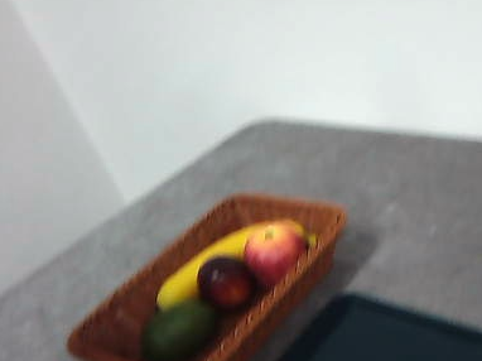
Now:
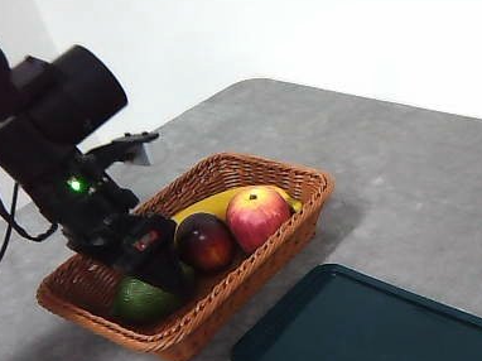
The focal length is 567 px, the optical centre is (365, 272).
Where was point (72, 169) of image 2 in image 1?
moved
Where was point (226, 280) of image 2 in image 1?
[248, 318]
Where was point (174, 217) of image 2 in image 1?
[194, 261]
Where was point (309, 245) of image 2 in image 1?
[327, 277]
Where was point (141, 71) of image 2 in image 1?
[155, 122]
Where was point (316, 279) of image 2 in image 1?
[336, 310]
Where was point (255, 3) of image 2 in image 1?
[260, 48]
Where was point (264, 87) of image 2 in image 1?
[273, 127]
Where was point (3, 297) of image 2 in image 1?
[34, 349]
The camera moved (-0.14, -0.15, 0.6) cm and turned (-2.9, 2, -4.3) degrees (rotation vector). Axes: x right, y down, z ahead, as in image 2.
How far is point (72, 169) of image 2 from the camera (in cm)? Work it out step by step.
Same point in image 1: it moved, so can't triangulate
Depth ~ 45.8 cm
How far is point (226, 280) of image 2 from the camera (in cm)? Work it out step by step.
Same point in image 1: (248, 318)
Lens distortion: small
With the camera's turn undone = (248, 318) rotated by (2.9, -2, 4.3) degrees = (225, 280)
Disparity in x = 225 - 226 = -1 px, too small to triangulate
Depth ~ 53.8 cm
